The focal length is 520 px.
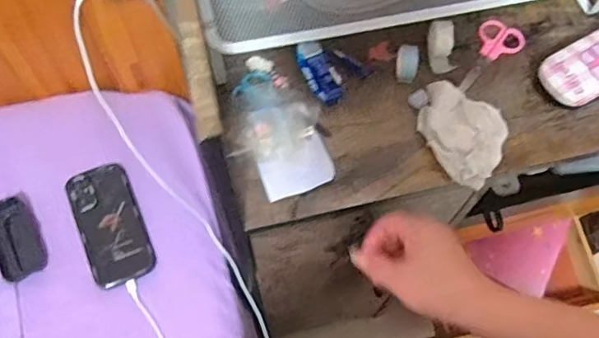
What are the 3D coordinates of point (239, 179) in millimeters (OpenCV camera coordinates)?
(-59, 10, 514)

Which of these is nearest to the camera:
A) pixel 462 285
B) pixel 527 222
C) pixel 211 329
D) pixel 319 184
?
pixel 462 285

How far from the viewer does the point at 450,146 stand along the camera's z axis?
0.516m

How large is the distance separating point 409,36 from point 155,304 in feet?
1.524

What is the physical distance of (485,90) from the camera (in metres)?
0.568

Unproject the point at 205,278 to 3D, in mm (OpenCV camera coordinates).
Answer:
(-127, 147, 697)

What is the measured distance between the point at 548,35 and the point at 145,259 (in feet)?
1.895

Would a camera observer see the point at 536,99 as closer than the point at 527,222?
Yes

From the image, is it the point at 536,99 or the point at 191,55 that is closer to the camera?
the point at 191,55

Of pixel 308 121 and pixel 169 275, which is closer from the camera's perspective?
pixel 308 121

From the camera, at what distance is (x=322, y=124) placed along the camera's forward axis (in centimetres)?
54.0

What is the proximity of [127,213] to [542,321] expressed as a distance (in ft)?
1.771

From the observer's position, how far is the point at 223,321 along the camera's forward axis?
2.209 feet

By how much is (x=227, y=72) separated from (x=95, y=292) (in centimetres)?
34.5

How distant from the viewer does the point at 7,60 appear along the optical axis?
72.0cm

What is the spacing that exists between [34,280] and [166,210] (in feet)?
0.619

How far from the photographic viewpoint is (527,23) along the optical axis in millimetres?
623

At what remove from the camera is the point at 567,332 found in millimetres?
354

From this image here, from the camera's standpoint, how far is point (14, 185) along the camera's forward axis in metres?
0.749

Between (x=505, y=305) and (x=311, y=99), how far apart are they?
0.282 metres

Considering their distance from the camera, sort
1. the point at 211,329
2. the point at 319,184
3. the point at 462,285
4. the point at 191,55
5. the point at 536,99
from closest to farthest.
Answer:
the point at 191,55 < the point at 462,285 < the point at 319,184 < the point at 536,99 < the point at 211,329

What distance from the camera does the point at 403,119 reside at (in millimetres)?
553

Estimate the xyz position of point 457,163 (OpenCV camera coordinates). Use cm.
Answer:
(15.8, -0.5, 51.4)
